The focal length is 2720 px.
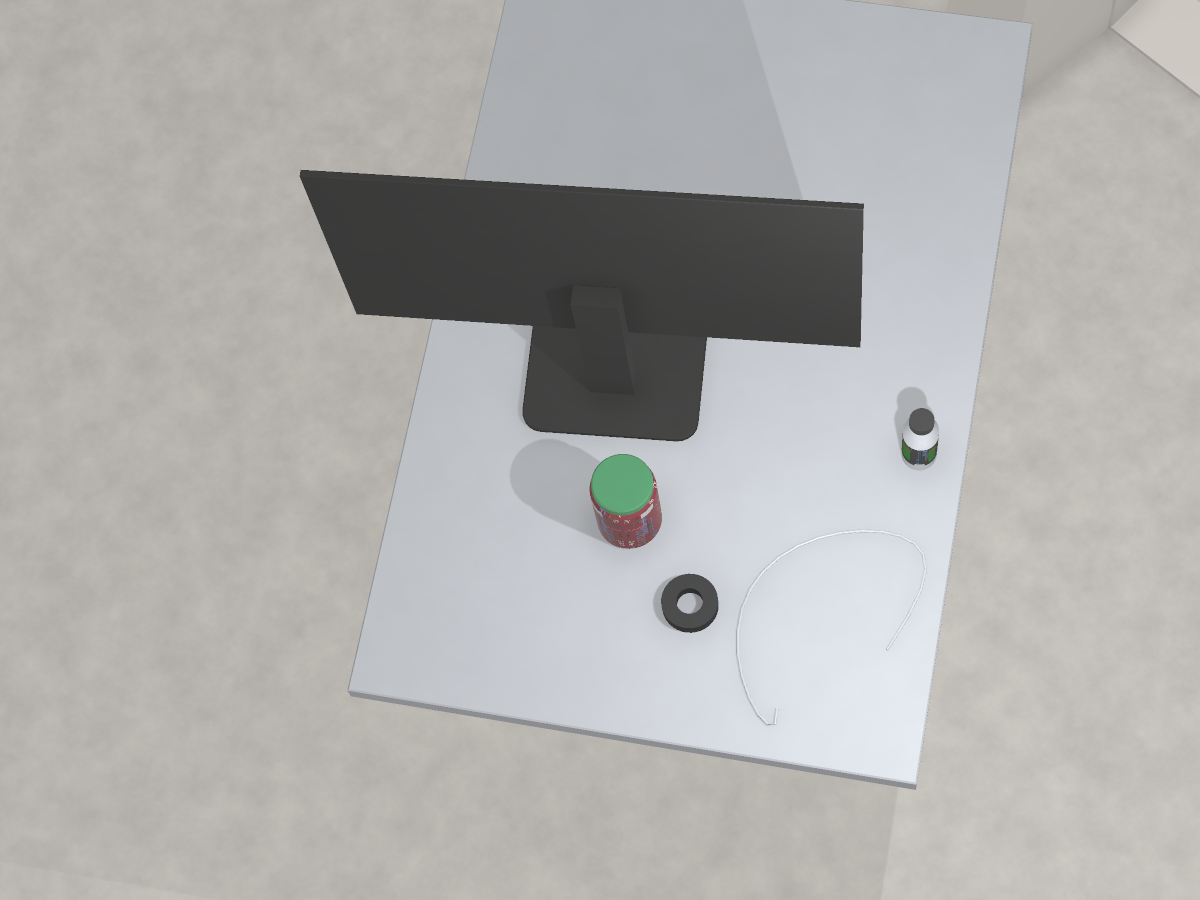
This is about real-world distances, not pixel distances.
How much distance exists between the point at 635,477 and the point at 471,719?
100.7cm

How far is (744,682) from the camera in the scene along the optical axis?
3.238 meters

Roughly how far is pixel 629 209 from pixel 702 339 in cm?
48.6

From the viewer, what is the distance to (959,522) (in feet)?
13.628

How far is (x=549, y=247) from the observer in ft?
9.994

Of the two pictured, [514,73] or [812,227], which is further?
[514,73]

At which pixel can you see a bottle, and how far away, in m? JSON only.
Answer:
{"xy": [920, 440], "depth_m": 3.234}

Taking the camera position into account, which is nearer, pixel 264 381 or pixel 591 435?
pixel 591 435

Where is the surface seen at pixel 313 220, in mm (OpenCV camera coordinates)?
(-467, -374, 4424)

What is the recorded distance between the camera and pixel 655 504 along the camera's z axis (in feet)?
10.599

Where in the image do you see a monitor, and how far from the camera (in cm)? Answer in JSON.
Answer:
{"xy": [598, 281], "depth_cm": 312.1}

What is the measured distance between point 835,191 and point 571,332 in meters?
0.385

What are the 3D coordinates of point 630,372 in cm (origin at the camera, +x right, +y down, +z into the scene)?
(3.7, -9.4, 330.8)

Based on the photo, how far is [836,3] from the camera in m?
3.554

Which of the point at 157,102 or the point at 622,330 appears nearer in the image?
the point at 622,330

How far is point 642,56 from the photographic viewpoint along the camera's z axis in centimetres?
354.9

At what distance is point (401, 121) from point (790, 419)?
53.20 inches

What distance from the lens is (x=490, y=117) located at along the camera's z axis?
139.21 inches

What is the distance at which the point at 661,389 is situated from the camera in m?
3.372
